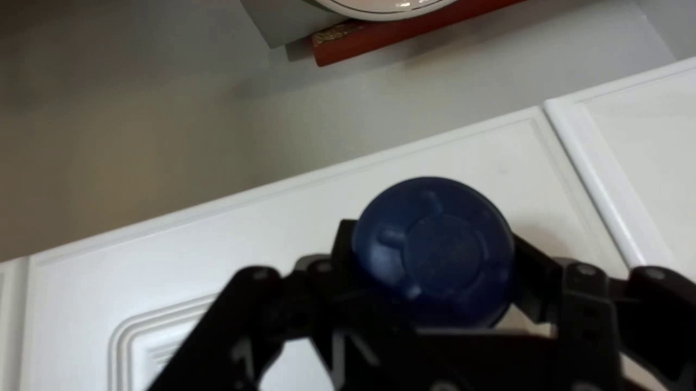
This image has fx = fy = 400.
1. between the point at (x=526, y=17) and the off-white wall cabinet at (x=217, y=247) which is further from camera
point at (x=526, y=17)
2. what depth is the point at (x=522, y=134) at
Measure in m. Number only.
0.228
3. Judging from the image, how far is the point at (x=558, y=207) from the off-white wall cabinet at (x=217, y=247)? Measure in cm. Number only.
19.4
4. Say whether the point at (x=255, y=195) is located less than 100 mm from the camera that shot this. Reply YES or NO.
NO
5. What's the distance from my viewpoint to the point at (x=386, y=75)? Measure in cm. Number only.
67.0
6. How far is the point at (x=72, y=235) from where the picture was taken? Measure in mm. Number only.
715
